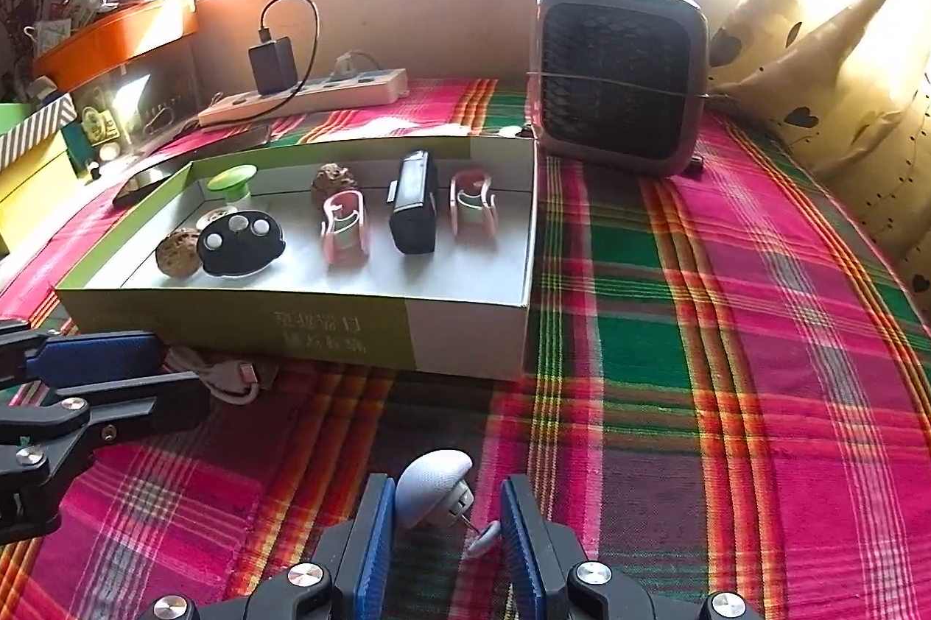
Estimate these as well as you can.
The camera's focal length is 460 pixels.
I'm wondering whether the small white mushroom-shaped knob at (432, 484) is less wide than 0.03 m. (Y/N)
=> Y
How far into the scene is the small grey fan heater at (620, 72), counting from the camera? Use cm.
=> 22 cm
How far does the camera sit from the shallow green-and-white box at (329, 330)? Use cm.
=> 15 cm
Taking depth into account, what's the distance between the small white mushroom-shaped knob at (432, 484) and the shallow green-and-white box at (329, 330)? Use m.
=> 0.07 m
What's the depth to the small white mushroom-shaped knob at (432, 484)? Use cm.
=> 11 cm
